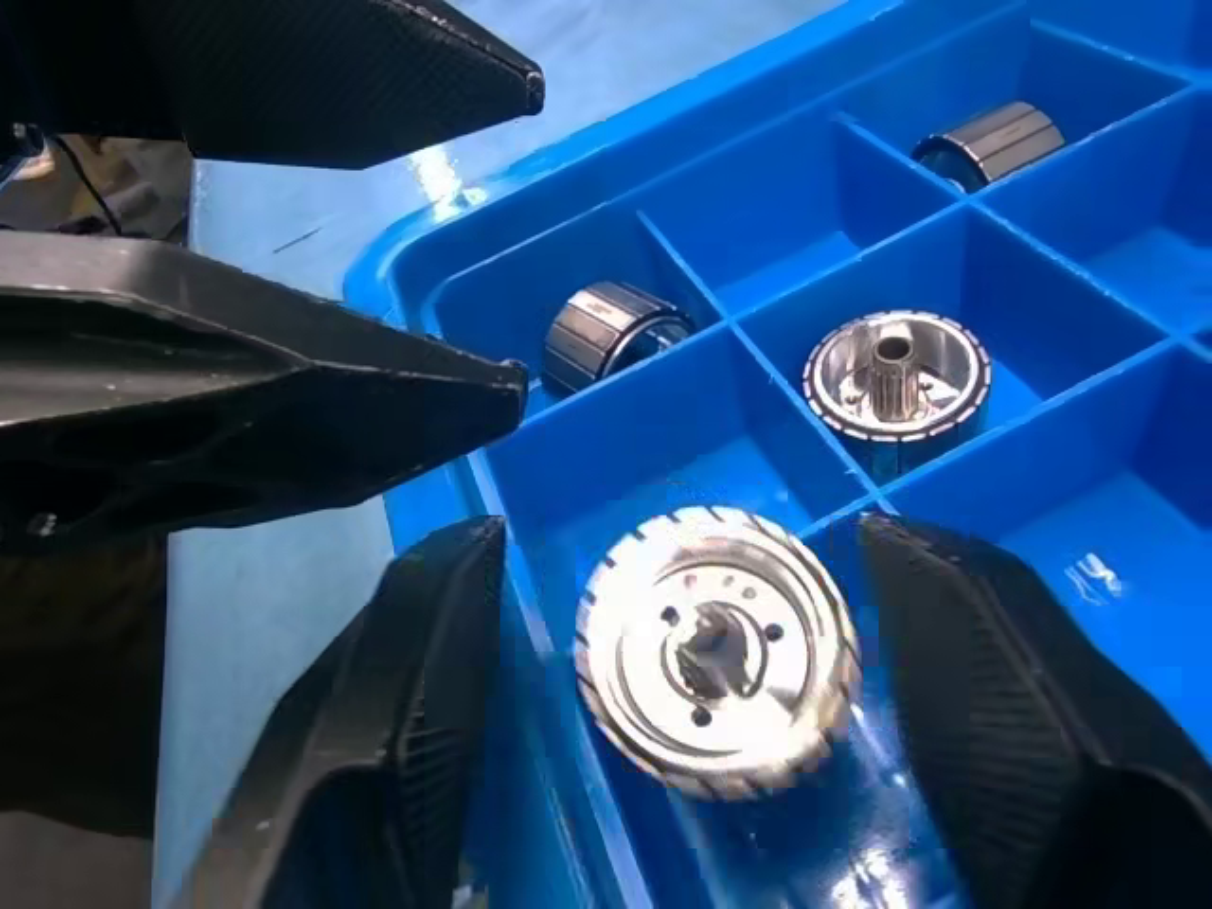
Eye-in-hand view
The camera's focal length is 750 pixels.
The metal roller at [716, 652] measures 4.2 cm across.
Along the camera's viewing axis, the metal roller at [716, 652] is 10.9 cm out.
